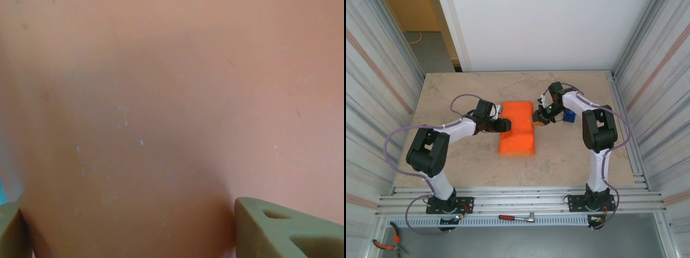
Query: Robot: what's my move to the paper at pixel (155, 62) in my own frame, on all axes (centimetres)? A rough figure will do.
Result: right by 1 cm, up by 4 cm, forward by 1 cm
